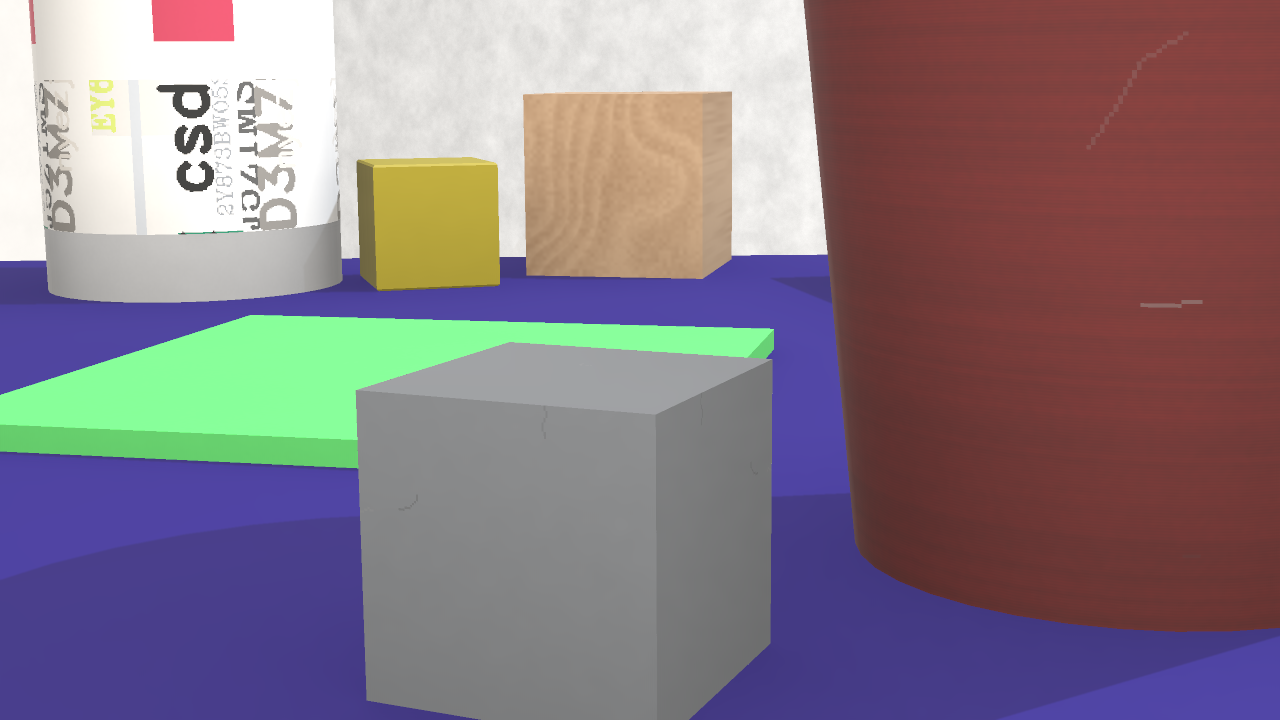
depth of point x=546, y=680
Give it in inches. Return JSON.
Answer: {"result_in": 5.0}
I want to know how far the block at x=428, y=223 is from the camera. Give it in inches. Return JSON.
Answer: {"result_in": 15.2}
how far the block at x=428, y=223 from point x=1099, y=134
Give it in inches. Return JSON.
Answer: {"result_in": 10.3}
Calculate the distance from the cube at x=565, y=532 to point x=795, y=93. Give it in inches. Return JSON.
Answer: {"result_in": 110.3}
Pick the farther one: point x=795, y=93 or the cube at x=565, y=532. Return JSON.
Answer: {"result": "point x=795, y=93"}
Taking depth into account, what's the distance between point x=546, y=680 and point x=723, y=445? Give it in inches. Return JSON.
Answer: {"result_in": 0.9}
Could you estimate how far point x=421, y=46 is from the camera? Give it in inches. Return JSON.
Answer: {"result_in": 133.0}
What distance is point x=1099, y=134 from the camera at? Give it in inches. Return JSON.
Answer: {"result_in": 5.5}
